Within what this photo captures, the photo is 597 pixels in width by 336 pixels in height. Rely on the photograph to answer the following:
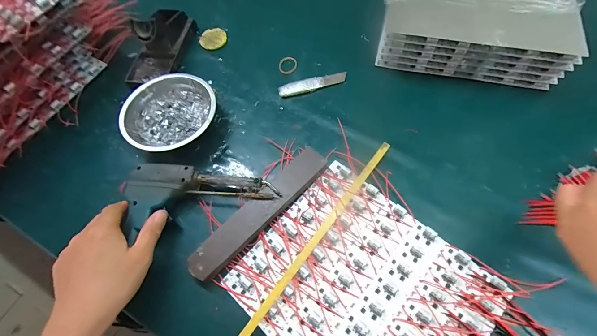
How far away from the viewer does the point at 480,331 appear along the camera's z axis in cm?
28.5

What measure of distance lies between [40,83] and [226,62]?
27.1cm

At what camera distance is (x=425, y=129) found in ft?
1.299

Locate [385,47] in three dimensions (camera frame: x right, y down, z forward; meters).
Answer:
(0.124, -0.171, 0.414)

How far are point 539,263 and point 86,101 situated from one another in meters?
0.642

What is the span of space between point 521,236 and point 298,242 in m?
0.254

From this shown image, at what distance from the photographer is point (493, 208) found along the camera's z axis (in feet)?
1.139

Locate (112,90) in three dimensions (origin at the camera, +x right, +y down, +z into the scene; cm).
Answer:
(-29.5, -12.4, 46.4)

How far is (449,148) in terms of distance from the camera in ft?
1.247

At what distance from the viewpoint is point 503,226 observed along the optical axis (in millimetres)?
339

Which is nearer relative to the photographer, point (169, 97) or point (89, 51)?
point (169, 97)

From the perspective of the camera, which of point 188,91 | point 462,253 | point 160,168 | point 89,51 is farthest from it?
point 89,51

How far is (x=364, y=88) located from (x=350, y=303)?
0.960 ft

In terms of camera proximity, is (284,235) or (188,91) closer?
(284,235)

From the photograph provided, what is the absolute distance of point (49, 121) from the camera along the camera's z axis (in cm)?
44.6

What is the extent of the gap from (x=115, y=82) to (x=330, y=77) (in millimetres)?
343

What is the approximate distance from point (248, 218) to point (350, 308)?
14.9cm

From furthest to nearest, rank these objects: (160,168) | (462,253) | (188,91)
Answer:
(188,91) > (160,168) > (462,253)

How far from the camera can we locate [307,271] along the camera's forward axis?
12.70 inches

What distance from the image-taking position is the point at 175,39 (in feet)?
1.531

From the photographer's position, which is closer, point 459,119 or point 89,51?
point 459,119

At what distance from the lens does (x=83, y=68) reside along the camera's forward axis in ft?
1.575

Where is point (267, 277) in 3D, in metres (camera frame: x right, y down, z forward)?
(-0.035, 0.124, 0.329)
